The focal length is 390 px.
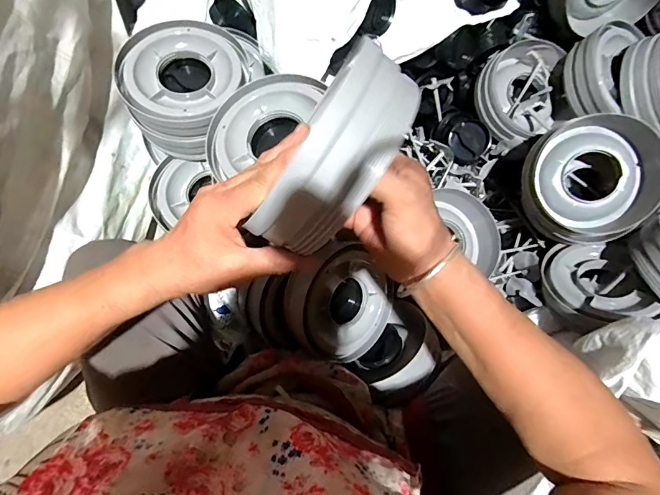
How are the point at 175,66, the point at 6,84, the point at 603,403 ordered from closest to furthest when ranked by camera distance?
the point at 603,403 < the point at 6,84 < the point at 175,66

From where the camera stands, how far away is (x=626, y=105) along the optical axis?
581mm

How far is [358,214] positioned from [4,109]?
380mm

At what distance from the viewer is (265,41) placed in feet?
1.782

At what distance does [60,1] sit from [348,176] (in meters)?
0.509

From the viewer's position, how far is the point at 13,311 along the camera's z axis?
0.921 feet

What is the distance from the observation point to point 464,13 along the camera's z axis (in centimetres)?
62.3

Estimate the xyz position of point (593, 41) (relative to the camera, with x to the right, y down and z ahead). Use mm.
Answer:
(401, -313, 586)

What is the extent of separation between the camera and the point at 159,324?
1.401 ft

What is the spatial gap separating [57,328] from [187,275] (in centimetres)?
10.2

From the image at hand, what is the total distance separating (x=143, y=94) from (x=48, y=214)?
7.60 inches

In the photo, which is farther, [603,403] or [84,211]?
[84,211]

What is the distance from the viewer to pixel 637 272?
1.748 feet

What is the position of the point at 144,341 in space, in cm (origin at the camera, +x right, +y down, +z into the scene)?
(-20.0, 10.1, 41.4)

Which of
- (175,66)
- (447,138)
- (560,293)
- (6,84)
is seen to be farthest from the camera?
(447,138)

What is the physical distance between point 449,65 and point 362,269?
394 millimetres

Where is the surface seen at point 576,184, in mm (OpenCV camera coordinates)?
(388, -100, 607)

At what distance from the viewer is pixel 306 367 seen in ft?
1.554

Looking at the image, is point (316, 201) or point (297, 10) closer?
point (316, 201)

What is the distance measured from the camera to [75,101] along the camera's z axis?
499mm

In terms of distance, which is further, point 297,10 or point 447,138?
point 447,138

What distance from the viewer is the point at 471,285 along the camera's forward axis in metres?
0.274

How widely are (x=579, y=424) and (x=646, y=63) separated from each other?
1.913 ft
